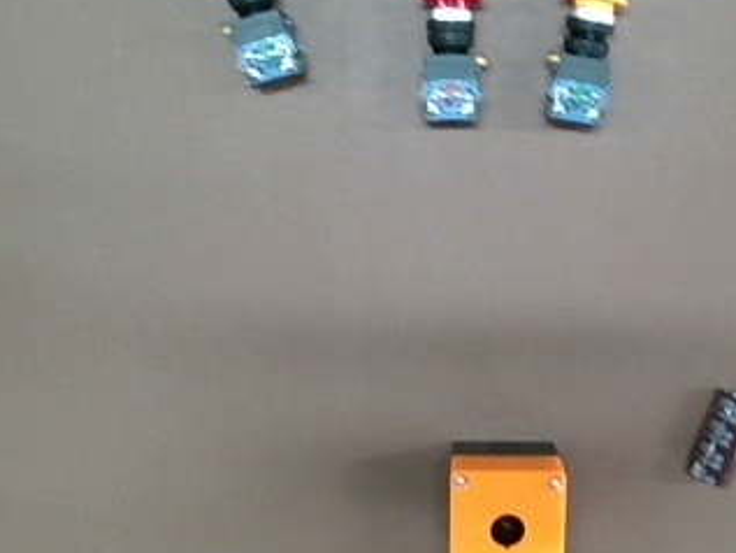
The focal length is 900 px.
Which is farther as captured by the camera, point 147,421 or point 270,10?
point 147,421

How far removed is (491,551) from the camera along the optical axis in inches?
21.71

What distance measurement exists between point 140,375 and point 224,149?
0.533 ft

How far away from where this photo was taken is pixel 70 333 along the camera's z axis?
2.052 feet

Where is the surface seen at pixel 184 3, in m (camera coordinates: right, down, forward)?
(-0.112, -0.169, 0.588)

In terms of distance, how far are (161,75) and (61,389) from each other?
0.221m

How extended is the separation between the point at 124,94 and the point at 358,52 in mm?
152

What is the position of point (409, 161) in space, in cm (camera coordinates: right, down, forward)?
(2.8, -7.3, 58.7)

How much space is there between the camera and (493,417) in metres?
0.604

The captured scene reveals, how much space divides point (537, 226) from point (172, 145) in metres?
0.241

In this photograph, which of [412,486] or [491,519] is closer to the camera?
[491,519]

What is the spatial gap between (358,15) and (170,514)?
360mm

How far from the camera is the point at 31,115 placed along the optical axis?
1.993 ft

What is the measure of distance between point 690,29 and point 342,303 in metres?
0.284

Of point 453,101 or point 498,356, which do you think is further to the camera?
point 498,356

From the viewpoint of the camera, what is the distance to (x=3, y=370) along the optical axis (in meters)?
0.634

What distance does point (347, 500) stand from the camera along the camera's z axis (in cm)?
62.3

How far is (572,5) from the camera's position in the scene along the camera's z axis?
0.563 meters

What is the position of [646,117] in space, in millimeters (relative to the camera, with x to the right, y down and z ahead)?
(179, -102, 567)

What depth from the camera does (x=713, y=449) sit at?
569 millimetres

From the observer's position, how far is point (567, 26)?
54.8 cm
